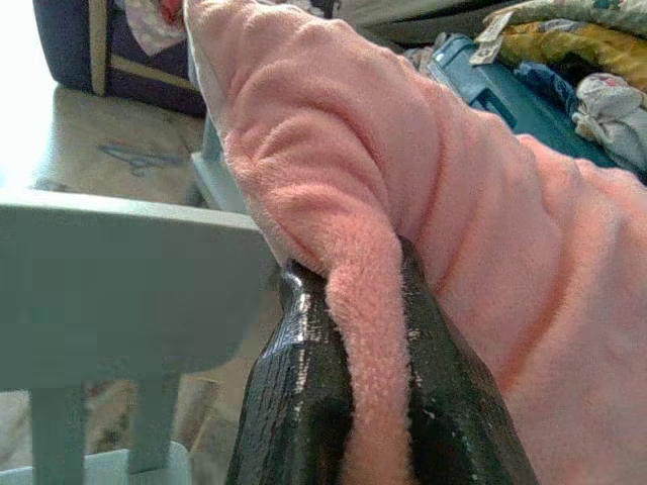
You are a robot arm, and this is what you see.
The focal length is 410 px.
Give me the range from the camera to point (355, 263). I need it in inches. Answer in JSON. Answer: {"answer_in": 2.6}
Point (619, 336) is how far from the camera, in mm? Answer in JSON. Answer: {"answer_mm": 99}
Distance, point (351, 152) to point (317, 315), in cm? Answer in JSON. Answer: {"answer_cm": 4.2}
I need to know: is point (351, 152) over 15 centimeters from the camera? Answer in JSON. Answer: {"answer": false}
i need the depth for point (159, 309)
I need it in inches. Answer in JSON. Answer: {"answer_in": 15.3}
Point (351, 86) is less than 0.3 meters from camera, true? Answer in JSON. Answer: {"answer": true}
